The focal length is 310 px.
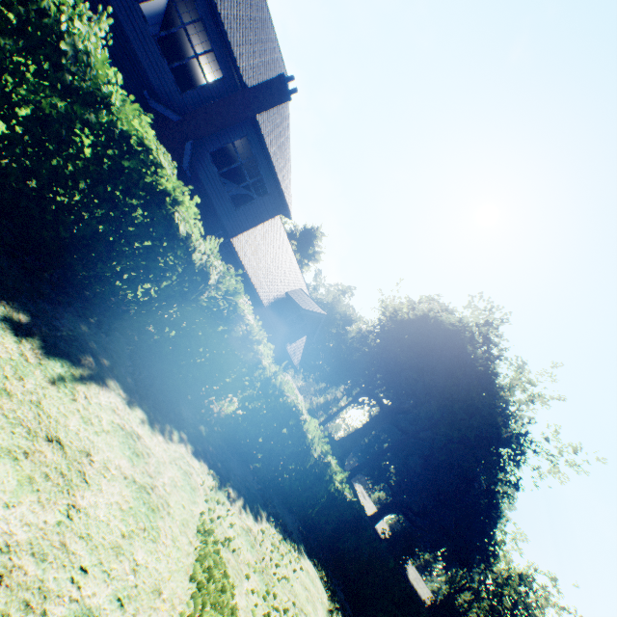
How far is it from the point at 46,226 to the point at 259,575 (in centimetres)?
725

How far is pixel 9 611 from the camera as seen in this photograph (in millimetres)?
2010

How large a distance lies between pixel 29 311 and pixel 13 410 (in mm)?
1402

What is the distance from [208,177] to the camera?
14227 millimetres

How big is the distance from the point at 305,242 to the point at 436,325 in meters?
29.2

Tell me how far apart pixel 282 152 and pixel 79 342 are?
15.0 metres

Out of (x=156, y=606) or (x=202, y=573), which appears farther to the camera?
(x=202, y=573)

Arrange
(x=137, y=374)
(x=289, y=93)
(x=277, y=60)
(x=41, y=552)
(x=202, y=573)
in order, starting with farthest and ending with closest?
(x=277, y=60), (x=289, y=93), (x=137, y=374), (x=202, y=573), (x=41, y=552)

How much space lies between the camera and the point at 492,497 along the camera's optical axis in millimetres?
40719

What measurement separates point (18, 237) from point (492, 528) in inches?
2364

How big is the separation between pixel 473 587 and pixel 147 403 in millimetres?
71398

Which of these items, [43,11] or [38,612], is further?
[43,11]

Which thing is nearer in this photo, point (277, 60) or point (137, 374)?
point (137, 374)

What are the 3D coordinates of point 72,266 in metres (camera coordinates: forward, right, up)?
(5.29, -4.04, 0.72)

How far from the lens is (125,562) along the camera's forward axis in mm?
2961

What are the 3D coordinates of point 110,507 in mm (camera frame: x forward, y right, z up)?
(3193, -2051, -2061)

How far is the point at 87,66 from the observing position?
4082mm

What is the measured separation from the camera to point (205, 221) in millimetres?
15023

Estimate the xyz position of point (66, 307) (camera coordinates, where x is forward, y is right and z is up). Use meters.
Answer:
(4.43, -3.48, 0.02)

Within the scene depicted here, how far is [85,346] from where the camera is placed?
170 inches

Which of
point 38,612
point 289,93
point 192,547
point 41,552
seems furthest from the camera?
point 289,93

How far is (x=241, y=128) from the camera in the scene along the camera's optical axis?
45.7ft

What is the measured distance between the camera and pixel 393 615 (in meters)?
13.1
